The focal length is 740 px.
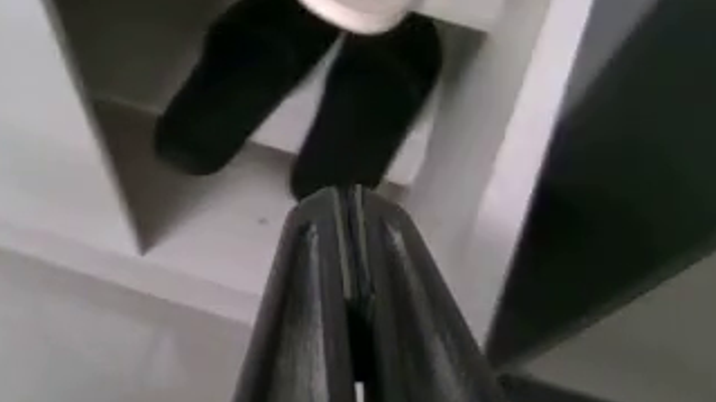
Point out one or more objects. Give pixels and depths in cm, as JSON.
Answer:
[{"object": "black slippers", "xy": [232, 88], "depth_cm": 69.2}]

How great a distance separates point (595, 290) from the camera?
0.673m

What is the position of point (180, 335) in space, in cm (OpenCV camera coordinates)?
(-23.9, 18.1, 96.4)

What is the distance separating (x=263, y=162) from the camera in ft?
2.992

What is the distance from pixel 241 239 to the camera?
87.3cm

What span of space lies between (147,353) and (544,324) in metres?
0.514

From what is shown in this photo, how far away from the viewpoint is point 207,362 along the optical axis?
96.0cm

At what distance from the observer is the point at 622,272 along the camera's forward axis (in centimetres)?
61.8

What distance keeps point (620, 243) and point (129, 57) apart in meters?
0.486

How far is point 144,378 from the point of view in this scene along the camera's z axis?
37.52 inches

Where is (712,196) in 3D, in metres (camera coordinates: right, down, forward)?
(0.229, -0.002, 0.500)

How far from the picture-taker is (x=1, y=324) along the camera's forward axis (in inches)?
37.75

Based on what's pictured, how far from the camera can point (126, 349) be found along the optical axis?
95.8 centimetres

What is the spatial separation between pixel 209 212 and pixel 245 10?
27.3 centimetres
